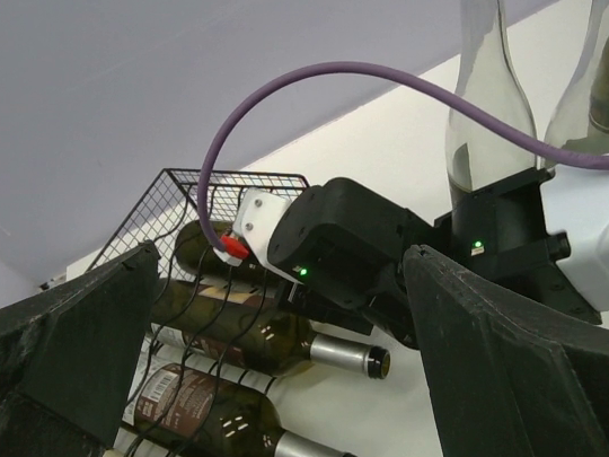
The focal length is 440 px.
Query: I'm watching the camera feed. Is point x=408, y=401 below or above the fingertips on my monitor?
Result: In the image, point x=408, y=401 is below the fingertips.
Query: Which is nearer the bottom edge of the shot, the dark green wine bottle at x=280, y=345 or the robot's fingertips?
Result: The dark green wine bottle at x=280, y=345 is closer to the bottom edge than the robot's fingertips.
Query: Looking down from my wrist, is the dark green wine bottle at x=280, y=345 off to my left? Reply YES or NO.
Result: YES
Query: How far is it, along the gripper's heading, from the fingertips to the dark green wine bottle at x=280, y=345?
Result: The dark green wine bottle at x=280, y=345: 0.08 m.
